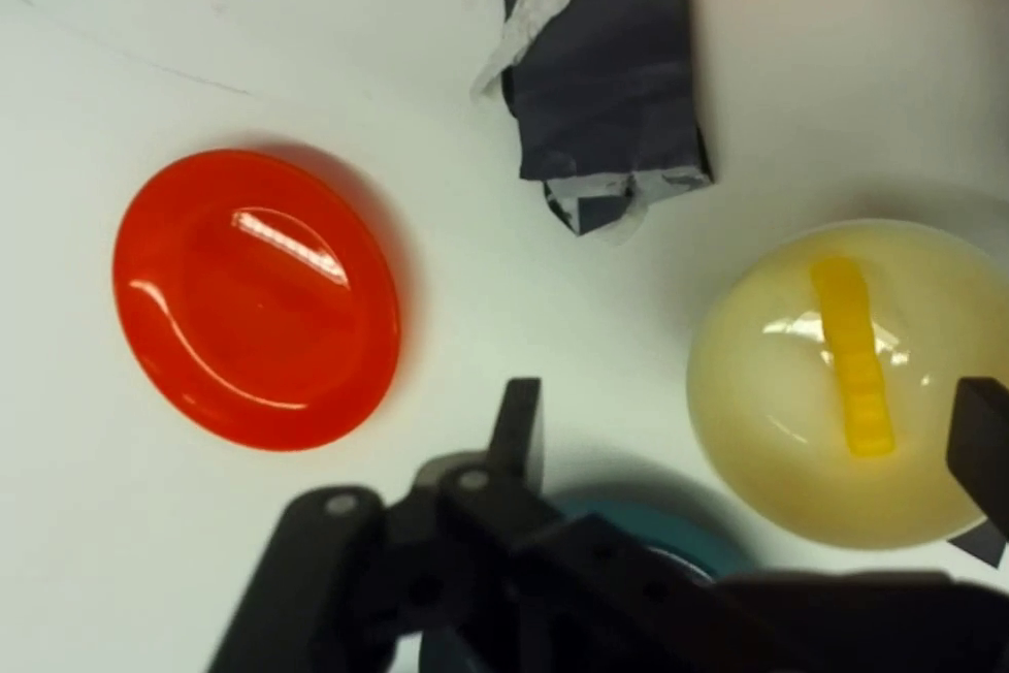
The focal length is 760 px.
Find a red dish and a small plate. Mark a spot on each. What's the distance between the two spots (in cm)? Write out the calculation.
Red dish: pixel (257, 298), depth ~ 23.9 cm
Small plate: pixel (758, 448), depth ~ 18.5 cm
Difference in the image plane ~ 15.1 cm
Depth difference = 23.9 - 18.5 = 5.4 cm
Straight-line distance = sqrt(difference in the image plane**2 + depth difference**2) = sqrt(15.1**2 + 5.4**2) = 16.0 cm
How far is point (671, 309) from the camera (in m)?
0.220
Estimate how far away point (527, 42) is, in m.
0.204
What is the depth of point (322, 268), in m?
0.231
